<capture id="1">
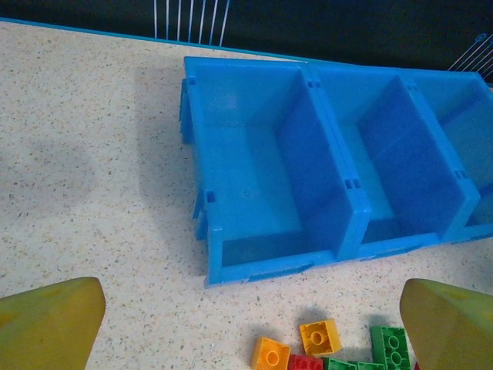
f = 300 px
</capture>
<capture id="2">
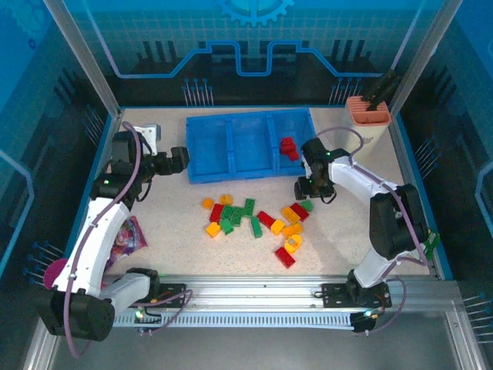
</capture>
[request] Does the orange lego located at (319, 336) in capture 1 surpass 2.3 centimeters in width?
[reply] Yes.
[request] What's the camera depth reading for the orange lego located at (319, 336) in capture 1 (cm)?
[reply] 32.7 centimeters.
